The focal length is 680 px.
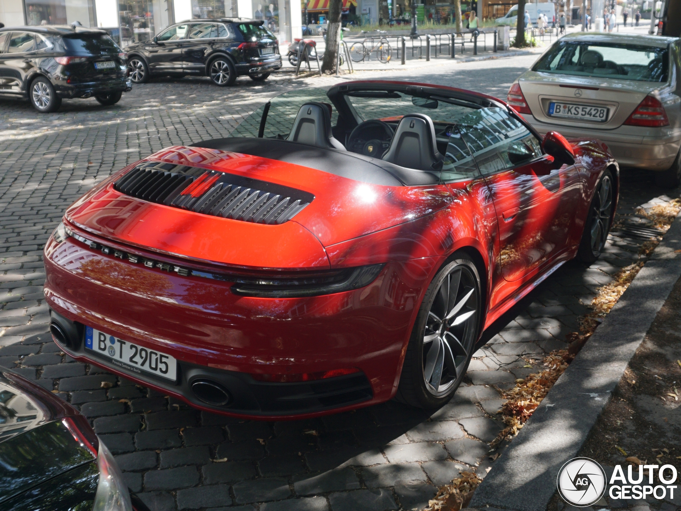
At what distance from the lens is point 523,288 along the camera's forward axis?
4.22 m

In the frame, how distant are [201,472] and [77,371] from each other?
1238 millimetres

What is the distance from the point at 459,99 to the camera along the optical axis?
417cm

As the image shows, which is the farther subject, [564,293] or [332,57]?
[332,57]

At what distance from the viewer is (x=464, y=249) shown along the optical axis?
3.33m

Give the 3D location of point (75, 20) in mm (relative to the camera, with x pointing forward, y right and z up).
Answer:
(23297, -9006, 7987)

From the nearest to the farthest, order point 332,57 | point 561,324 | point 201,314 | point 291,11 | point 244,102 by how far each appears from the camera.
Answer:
point 201,314
point 561,324
point 244,102
point 332,57
point 291,11

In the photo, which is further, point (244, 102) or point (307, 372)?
point (244, 102)

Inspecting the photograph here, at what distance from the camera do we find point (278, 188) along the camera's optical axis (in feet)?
10.1

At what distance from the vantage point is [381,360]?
9.51 ft

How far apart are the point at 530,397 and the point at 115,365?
6.80ft

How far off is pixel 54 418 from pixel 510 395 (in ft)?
7.77

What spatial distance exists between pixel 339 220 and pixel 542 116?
5.32m

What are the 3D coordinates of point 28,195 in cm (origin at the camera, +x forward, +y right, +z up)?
(764, -349, 67)

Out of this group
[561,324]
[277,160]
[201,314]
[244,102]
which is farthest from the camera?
[244,102]

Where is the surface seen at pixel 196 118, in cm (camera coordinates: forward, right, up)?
(1279, -269, 257)

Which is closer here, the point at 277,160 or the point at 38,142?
the point at 277,160

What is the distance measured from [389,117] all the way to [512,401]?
1.87m

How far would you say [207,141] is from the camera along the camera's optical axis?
3.88m

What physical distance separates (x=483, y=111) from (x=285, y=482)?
2.41 meters

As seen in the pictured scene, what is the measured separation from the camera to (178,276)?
2.75 metres

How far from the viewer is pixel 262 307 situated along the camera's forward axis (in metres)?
2.64

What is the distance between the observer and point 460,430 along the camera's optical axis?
3.29 m
